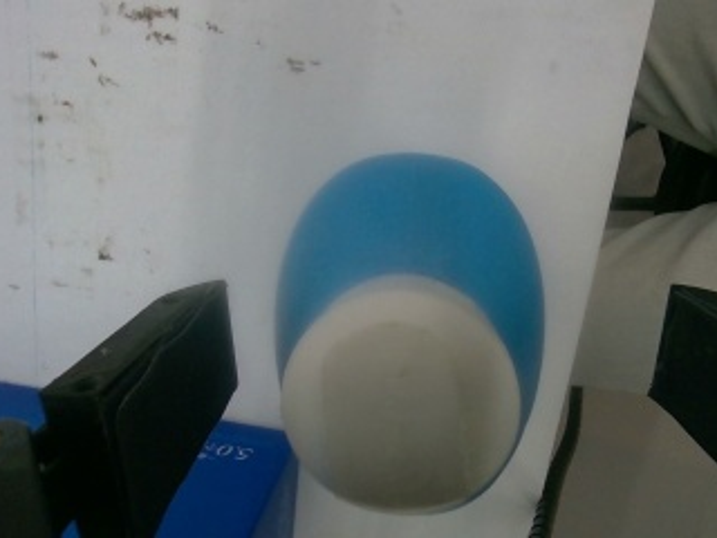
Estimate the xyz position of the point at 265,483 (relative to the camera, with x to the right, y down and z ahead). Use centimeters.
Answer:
(-4.4, 10.3, 23.8)

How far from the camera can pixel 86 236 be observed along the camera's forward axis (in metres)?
0.272

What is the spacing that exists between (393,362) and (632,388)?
40.1 centimetres

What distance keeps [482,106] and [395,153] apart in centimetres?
4.8

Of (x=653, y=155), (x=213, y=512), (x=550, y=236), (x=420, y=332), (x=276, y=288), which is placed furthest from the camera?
(x=653, y=155)

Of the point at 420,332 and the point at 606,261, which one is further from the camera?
the point at 606,261

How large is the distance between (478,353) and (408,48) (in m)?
0.204

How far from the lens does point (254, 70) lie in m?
0.243

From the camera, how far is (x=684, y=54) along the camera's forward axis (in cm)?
34.0

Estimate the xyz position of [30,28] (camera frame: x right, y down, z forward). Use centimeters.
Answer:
(-16.3, -12.0, 25.4)

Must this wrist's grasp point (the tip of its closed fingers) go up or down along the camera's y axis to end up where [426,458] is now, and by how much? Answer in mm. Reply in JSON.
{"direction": "down", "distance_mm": 17}

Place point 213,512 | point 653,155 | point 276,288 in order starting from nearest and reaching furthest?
1. point 213,512
2. point 276,288
3. point 653,155

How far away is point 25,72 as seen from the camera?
0.849 ft

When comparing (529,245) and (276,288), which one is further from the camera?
(276,288)

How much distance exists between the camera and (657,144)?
64.8cm

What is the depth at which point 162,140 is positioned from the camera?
256mm

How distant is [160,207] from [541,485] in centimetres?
25.8

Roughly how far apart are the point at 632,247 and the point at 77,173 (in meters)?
0.398

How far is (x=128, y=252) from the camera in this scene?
0.271 m

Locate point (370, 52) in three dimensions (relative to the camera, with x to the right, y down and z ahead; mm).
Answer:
(6, -104, 233)

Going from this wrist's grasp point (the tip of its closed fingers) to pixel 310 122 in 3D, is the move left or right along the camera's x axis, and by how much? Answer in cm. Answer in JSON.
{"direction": "left", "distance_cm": 4.2}

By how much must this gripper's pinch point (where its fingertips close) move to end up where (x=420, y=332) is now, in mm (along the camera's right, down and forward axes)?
(-10, 1, -51)

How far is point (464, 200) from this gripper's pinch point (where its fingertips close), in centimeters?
13.2

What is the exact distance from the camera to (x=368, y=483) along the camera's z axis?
0.064 metres

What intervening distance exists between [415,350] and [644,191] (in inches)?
29.02

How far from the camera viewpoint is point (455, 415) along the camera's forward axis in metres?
0.061

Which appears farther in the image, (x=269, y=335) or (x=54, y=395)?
(x=269, y=335)
